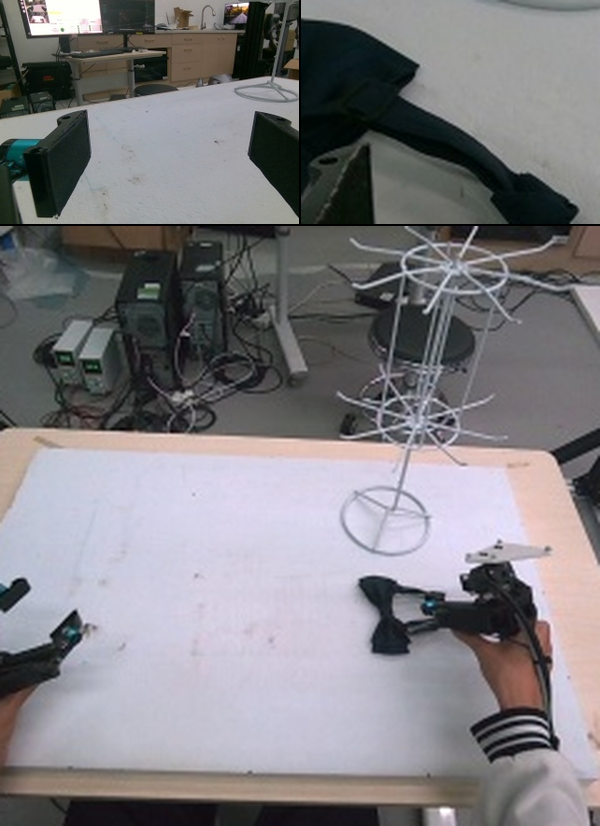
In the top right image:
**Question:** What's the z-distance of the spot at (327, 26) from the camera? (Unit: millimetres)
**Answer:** 177 mm.

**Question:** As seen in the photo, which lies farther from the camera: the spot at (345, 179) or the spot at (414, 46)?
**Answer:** The spot at (414, 46).

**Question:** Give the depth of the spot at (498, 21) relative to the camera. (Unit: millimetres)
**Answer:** 195 mm.

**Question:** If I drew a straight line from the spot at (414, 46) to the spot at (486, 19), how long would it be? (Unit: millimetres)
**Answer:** 31 mm.

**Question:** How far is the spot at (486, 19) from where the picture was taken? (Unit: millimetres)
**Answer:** 196 mm.

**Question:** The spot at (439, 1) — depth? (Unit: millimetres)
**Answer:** 201 mm.

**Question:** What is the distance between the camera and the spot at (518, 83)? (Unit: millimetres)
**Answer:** 179 mm.

